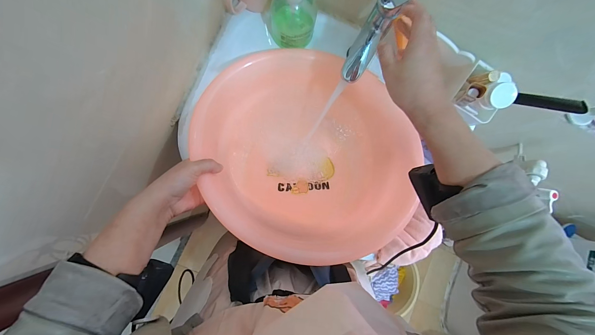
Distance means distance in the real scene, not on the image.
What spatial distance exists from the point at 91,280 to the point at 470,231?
390 mm

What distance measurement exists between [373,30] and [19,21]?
0.42 metres

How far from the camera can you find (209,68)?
502 mm

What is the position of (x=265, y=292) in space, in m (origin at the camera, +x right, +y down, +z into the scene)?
(-0.047, 0.183, 0.370)

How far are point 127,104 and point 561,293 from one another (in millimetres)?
510

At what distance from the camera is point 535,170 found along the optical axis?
0.61 m

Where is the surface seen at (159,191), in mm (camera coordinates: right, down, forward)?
(-179, 32, 325)

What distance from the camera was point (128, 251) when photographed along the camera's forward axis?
11.54 inches

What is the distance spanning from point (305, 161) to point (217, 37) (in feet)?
1.01

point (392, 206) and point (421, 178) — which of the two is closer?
point (421, 178)

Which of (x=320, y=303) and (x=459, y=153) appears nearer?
(x=320, y=303)

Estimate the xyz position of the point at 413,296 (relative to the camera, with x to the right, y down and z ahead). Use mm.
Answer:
(564, 631, 1227)

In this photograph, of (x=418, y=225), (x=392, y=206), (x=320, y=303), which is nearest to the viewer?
(x=320, y=303)

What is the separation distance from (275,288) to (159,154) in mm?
345

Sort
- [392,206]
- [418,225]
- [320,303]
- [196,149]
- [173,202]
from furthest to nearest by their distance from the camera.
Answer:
[418,225], [392,206], [196,149], [173,202], [320,303]

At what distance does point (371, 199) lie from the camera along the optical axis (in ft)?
1.59

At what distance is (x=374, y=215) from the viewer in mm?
450

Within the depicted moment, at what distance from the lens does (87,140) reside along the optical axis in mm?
313

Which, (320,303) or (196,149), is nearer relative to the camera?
(320,303)

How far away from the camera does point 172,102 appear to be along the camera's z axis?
473mm

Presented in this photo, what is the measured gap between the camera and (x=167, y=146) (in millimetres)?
516

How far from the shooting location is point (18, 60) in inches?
8.40

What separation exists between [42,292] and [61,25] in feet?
0.84
